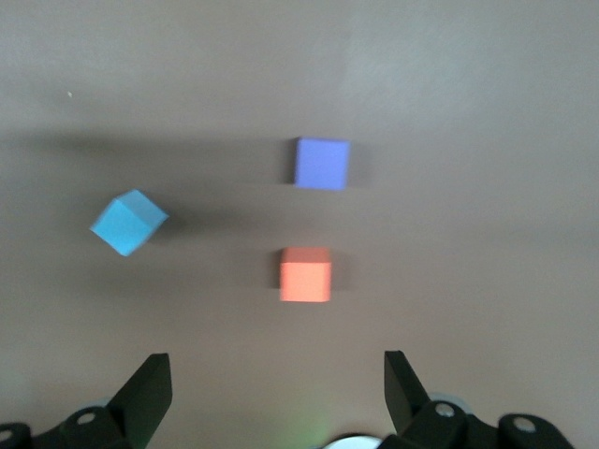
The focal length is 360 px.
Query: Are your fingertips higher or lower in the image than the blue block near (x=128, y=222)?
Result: The fingertips are lower in the image.
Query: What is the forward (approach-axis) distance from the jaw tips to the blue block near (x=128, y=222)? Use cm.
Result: 32.6 cm ahead.
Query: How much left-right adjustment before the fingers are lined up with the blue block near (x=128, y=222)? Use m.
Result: Around 0.218 m to the left.
